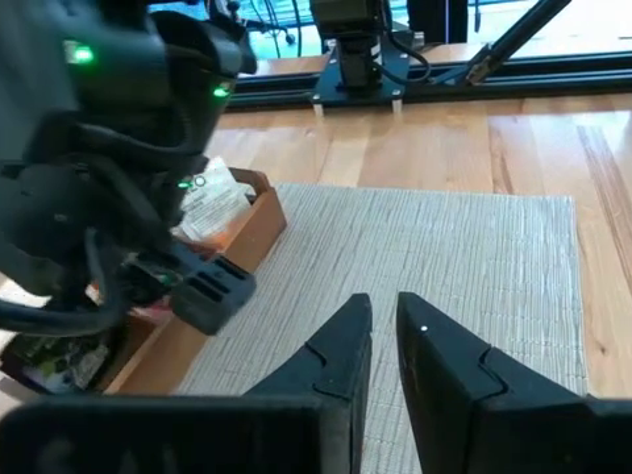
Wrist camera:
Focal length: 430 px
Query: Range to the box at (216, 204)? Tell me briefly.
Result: From where the picture was taken, the box at (216, 204) is about 38 cm away.
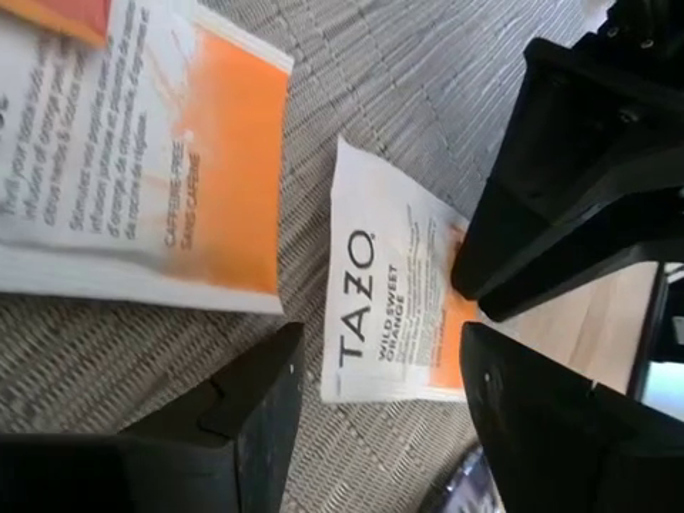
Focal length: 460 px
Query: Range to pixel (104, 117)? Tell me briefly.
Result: From where the picture was taken, pixel (104, 117) is about 8 cm away.
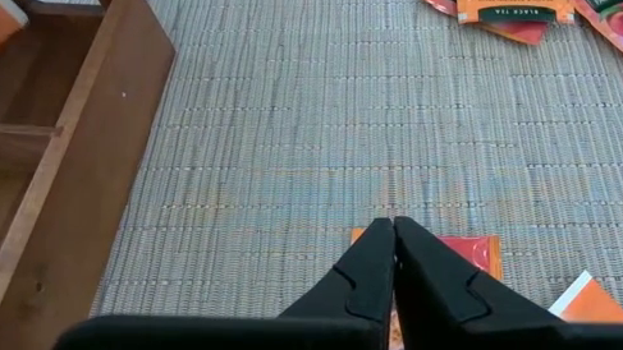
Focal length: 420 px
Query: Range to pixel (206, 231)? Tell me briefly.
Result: From where the picture was taken, pixel (206, 231) is about 20 cm away.
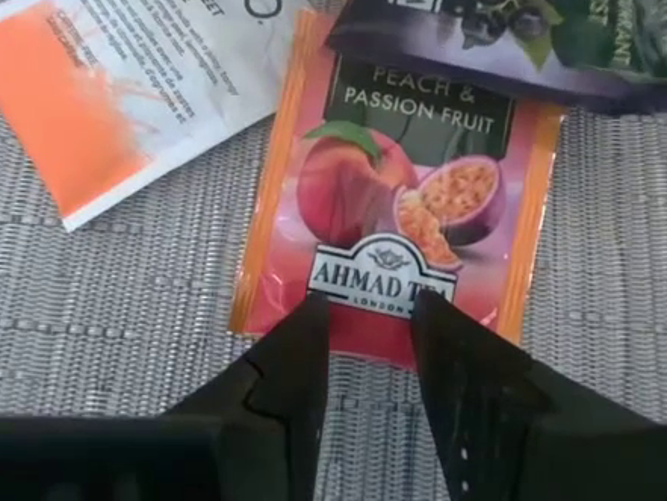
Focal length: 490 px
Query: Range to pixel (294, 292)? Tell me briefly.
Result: From where the picture was taken, pixel (294, 292) is about 10 cm away.
